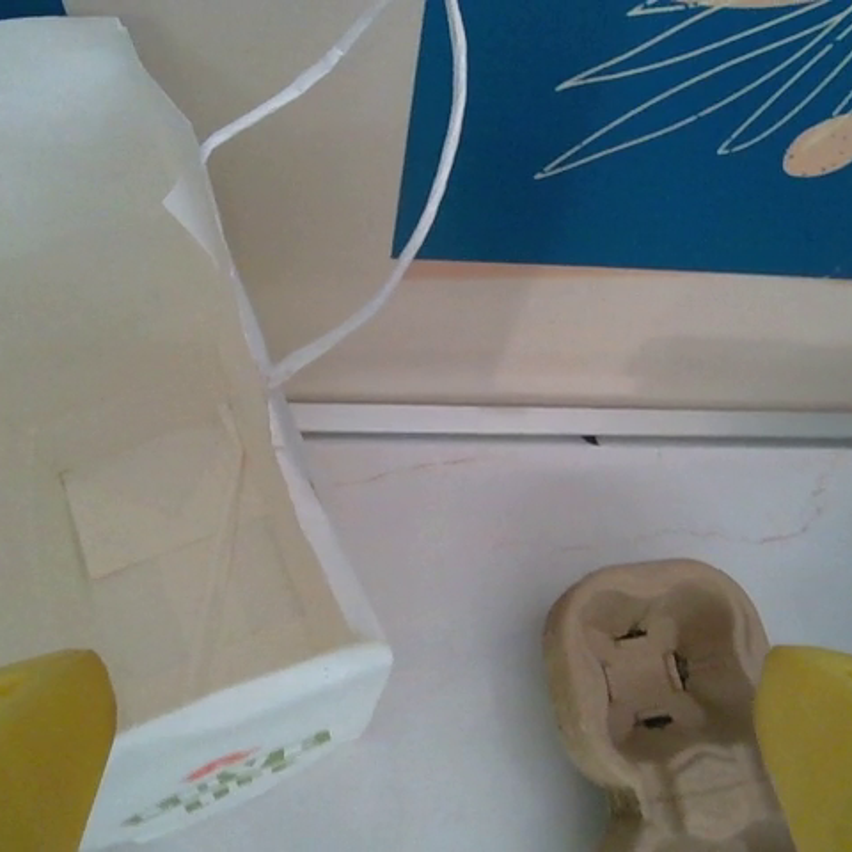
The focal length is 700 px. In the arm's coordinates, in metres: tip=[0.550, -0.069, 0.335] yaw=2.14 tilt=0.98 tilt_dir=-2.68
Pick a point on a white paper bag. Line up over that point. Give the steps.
White paper bag: pixel (66, 444)
Where the gripper would land: (346, 787)
Error right in the picture ≈ -0.179 m
Error up in the picture ≈ 0.186 m
Picture right, in the arm's axes = (cos(yaw), sin(yaw)) = (cos(2.14), sin(2.14)) = (-0.539, 0.842)
Picture up, in the arm's axes = (-sin(yaw), cos(yaw)) = (-0.842, -0.539)
Move = error right × picture right + error up × picture up = -0.179 × (-0.539, 0.842) + 0.186 × (-0.842, -0.539) = (-0.060, -0.251) m
Target = tip + move = (0.550, -0.069) + (-0.060, -0.251) = (0.490, -0.320) m
Length of the move = √((-0.060)² + (-0.251)²) = 0.258 m
Lined up before moving (within 0.02 m)? 0.258 ≥ 0.02, so no
